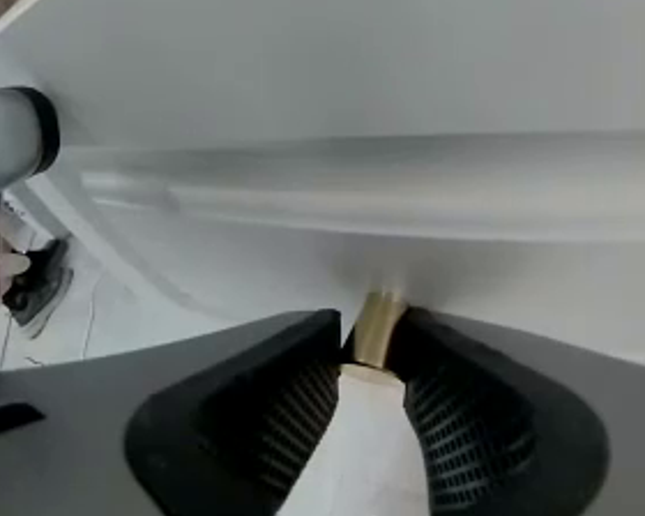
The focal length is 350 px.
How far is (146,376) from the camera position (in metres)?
0.078

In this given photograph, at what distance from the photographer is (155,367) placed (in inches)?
3.24

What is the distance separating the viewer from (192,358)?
8.8 cm

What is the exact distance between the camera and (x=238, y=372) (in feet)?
0.270

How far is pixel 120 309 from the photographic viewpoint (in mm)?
970

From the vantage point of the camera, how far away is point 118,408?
0.215 feet

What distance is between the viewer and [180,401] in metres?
0.070

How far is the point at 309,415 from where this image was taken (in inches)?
4.38
